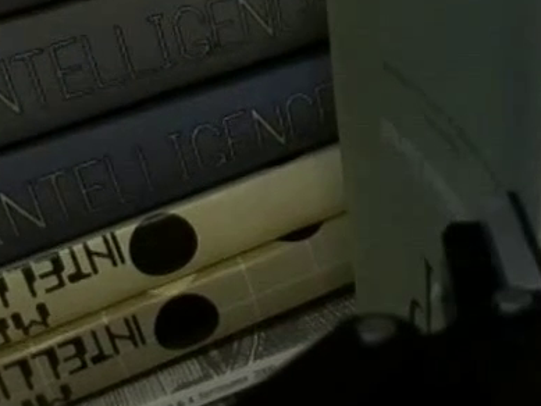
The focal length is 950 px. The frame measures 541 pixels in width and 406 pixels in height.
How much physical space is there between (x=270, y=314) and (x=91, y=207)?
0.261 ft

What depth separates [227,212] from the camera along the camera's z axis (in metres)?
0.339

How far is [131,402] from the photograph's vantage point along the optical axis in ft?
1.151

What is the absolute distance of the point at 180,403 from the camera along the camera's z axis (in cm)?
35.2

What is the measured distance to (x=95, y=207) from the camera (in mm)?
325

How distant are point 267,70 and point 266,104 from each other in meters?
0.012

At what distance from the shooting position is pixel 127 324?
1.120ft

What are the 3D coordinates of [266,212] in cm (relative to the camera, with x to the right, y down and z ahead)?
(-0.1, 0.3, 34.4)

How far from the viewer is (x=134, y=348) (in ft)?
1.133

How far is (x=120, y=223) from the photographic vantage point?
332mm

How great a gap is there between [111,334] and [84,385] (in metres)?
0.021

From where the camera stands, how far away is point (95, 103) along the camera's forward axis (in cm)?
31.1

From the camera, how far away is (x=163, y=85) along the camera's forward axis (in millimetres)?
315

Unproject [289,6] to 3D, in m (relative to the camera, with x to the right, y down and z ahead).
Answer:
(0.007, -0.066, 0.316)

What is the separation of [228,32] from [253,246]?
0.080m

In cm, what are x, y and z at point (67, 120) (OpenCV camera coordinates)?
(-6.4, -2.7, 31.1)
